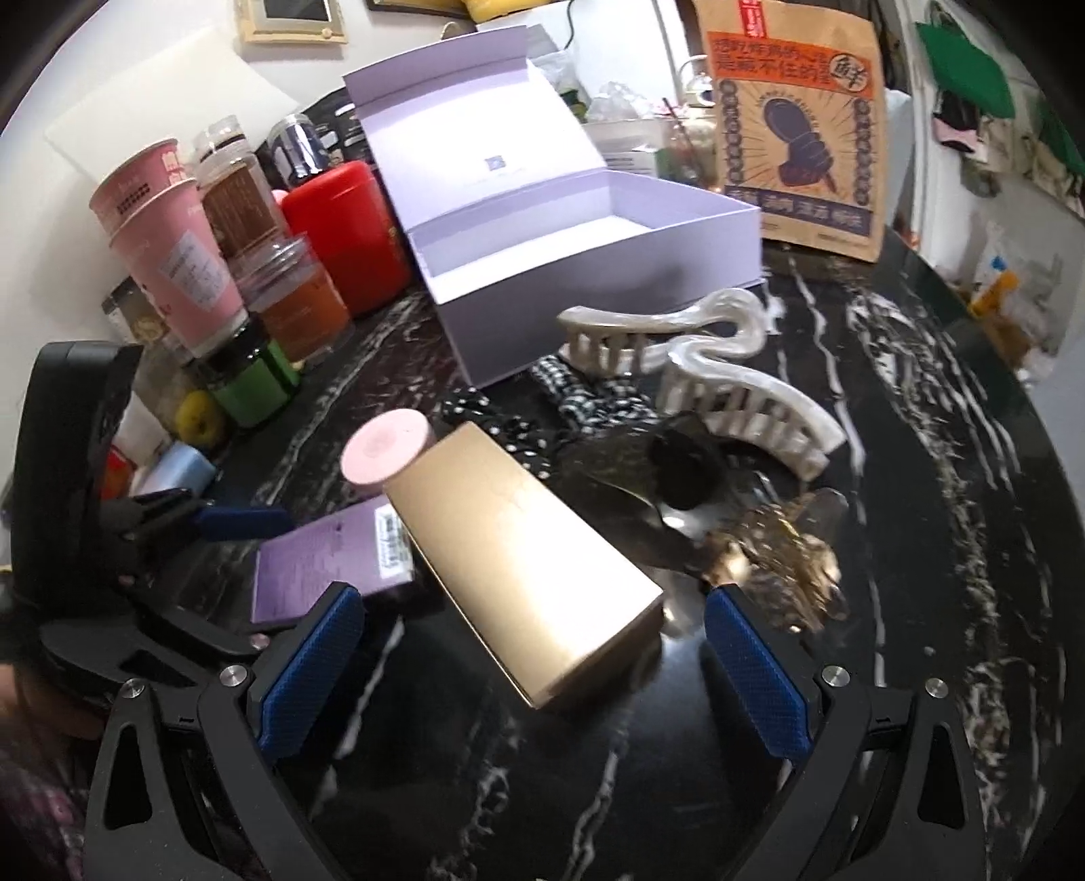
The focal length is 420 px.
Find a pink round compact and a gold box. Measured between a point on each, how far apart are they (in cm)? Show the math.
Pink round compact: at (390, 442), depth ≈ 19.5 cm
Gold box: at (551, 600), depth ≈ 10.5 cm
Gap in the image plane ≈ 8.8 cm
Depth gap = 19.5 − 10.5 = 9.0 cm
Straight-line distance = √(gap in the image plane² + depth gap²) = √(8.8² + 9.0²) = 12.6 cm
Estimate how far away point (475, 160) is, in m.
0.346
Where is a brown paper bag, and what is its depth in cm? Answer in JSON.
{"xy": [778, 151], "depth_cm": 22.6}
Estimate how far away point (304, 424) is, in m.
0.275
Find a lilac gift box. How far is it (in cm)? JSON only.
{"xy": [517, 221], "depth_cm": 37.4}
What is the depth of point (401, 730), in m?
0.122
